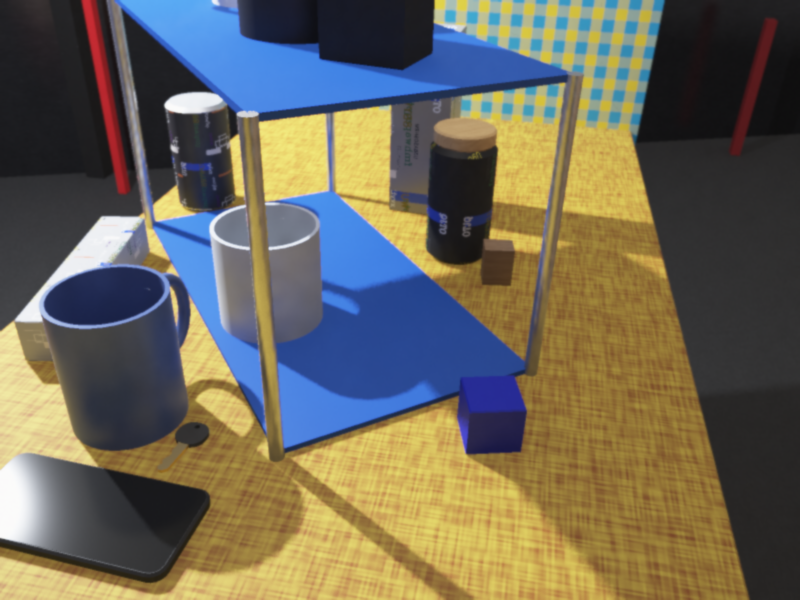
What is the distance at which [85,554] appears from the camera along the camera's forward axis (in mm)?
417

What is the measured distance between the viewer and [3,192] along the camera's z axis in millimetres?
2777

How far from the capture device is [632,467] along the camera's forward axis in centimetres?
50.1

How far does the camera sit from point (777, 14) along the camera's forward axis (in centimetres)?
328.6

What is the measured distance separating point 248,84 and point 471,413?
253 millimetres

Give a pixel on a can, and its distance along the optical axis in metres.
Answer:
[201,151], 0.797 metres

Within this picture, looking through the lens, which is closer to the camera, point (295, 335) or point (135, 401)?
point (135, 401)

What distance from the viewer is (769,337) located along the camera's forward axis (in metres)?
2.054

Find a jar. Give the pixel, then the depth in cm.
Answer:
[460, 189], 69.5 cm

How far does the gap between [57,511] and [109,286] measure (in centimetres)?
16.0

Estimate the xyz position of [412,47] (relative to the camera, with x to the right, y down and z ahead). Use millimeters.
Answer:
(8, -163, 466)

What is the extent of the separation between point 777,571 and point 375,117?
1125 millimetres

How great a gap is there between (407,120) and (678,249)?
77.44 inches

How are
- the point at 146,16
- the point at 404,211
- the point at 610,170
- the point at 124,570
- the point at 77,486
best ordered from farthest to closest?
the point at 610,170
the point at 404,211
the point at 146,16
the point at 77,486
the point at 124,570

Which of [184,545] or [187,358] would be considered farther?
[187,358]

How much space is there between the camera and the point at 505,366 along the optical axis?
0.589 meters

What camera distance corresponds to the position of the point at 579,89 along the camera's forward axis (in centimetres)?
46.7

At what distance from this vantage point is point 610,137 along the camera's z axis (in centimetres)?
110.7

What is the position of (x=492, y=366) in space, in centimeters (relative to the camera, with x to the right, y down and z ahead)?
(7.5, 5.4, 58.8)
